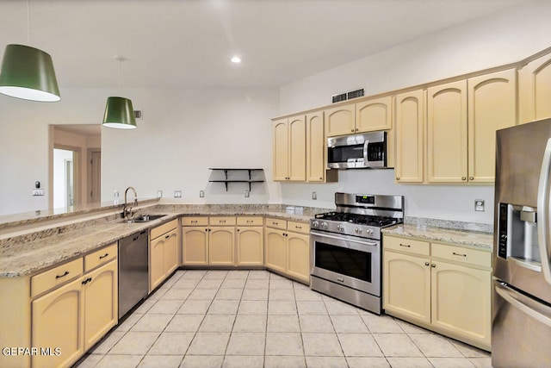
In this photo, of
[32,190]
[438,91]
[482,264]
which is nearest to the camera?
[482,264]

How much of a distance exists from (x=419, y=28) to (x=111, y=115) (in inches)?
137

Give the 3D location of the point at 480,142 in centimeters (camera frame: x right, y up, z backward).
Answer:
(180, 36, -237)

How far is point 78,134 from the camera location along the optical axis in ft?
20.6

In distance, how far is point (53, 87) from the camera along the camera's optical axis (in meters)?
2.01

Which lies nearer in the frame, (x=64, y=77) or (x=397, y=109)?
(x=397, y=109)

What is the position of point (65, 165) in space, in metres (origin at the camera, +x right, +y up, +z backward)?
(-5.30, 0.48, -6.83)

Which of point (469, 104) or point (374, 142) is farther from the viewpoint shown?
point (374, 142)

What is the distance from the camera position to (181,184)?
15.0 ft

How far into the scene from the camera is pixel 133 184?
14.9ft

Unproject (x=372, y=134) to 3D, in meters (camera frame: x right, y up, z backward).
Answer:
(1.09, 0.55, -3.04)

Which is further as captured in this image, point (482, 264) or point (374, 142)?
point (374, 142)

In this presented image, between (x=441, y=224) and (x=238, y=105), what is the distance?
3.40 meters

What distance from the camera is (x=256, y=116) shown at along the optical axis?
14.9 feet

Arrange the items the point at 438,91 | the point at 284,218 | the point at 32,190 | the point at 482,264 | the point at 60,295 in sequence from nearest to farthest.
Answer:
the point at 60,295, the point at 482,264, the point at 438,91, the point at 284,218, the point at 32,190

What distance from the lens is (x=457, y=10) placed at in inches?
98.3

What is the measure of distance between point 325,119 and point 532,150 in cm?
224

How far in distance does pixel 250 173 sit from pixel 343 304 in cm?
246

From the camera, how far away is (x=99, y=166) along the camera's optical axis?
6.88 metres

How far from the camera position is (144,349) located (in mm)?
2188

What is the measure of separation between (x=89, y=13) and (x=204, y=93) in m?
2.14

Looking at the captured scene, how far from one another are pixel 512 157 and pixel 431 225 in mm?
1292

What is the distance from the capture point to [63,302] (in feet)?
5.95
